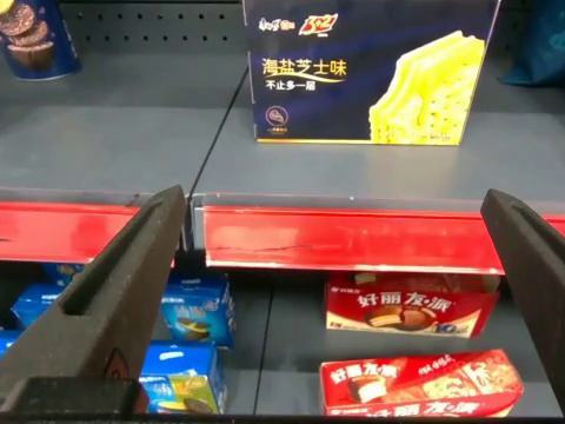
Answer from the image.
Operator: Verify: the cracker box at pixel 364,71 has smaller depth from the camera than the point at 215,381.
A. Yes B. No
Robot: A
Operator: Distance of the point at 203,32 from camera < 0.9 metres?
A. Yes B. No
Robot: A
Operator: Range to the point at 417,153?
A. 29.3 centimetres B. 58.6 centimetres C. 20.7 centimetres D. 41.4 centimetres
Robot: A
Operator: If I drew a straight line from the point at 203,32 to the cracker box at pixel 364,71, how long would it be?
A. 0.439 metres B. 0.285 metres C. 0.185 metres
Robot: B
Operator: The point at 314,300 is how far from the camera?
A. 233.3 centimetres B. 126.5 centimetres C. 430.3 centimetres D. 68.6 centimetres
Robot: D
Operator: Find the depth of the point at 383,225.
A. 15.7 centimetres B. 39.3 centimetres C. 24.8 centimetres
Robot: C
